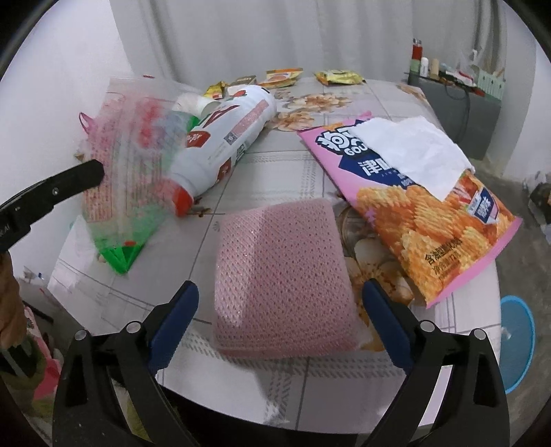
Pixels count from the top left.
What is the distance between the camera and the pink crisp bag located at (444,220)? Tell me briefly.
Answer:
4.8 inches from the camera.
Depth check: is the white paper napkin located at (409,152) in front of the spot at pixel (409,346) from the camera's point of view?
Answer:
no
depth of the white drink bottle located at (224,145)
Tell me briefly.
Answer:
About 7.5 inches from the camera.
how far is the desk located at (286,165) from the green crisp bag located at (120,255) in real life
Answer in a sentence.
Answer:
They're about 7.6 inches apart.
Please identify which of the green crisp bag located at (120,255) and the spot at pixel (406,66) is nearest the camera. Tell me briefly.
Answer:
The green crisp bag located at (120,255), I think.
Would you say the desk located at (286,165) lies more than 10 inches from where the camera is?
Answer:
no
